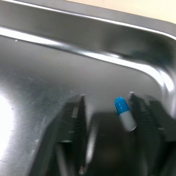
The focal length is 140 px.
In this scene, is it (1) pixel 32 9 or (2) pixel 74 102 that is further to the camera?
(1) pixel 32 9

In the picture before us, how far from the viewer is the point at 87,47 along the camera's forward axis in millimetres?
117

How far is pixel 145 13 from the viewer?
12.8 centimetres

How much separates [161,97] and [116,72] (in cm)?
3.8

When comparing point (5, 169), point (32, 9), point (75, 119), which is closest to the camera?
point (75, 119)

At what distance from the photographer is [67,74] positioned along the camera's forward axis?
4.50 inches

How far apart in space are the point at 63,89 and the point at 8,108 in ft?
0.140

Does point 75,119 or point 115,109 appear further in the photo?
point 115,109

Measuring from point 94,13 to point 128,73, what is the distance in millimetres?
51

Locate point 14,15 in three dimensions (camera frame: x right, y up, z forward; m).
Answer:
(-0.062, 0.060, 0.121)

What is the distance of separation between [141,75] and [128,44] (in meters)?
0.025

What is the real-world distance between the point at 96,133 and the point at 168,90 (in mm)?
60

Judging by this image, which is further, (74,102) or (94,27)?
(94,27)

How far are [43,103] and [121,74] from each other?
0.063 m

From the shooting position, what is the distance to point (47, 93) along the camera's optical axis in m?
0.110

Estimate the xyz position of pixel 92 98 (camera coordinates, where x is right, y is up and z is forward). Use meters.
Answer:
(0.004, -0.008, 0.106)

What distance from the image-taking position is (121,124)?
0.319ft

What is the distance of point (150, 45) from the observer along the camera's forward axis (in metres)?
0.099

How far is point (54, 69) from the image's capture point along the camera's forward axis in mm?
117

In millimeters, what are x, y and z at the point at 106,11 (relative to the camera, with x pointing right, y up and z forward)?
(14, 56, 104)

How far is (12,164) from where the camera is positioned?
0.092 meters

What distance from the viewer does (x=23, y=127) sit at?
0.333 ft

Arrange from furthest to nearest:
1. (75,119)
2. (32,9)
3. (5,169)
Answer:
(32,9), (5,169), (75,119)
